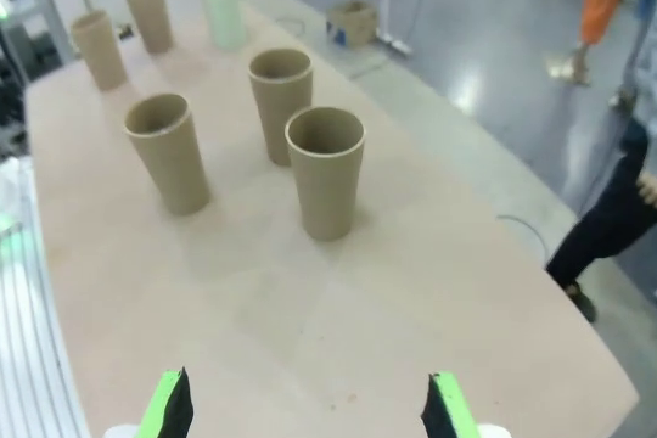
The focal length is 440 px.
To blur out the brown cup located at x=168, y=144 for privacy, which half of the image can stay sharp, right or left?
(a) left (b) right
b
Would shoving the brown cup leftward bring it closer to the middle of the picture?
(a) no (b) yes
a
